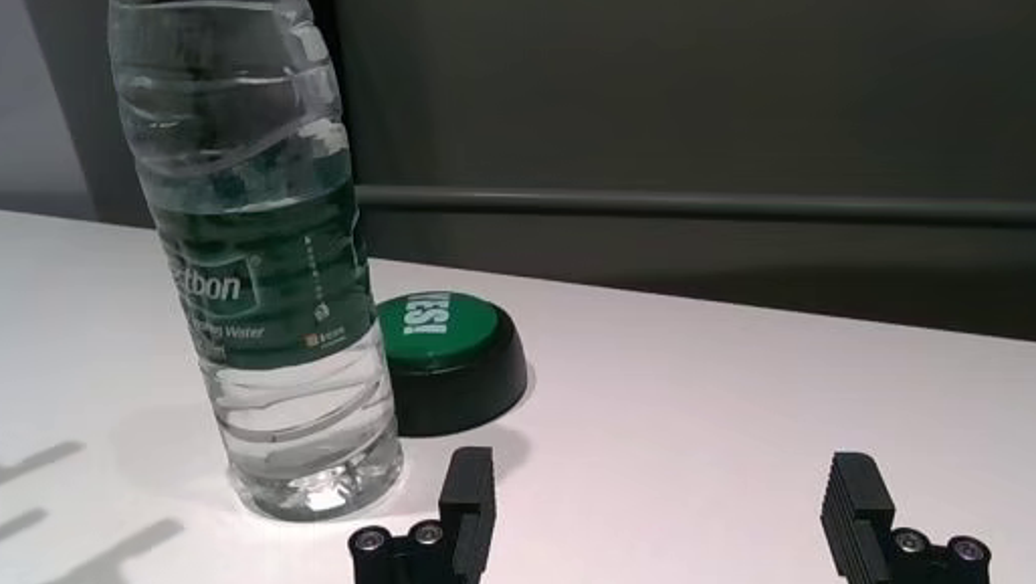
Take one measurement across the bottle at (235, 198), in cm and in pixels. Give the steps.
True size ≈ 6.0 cm
Edge pixels: (153, 219), (349, 170)
Apparent size = √((349 - 153)² + (219 - 170)²) = 202 px
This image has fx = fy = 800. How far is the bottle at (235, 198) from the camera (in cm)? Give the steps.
Distance = focal length · true size / apparent size = 800 · 6.0 / 202 = 23.8 cm
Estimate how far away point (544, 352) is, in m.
0.41
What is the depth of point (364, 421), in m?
0.29
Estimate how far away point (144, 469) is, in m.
0.32
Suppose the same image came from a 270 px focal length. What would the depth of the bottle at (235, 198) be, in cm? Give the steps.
Distance = focal length · true size / apparent size = 270 · 6.0 / 202 = 8.0 cm
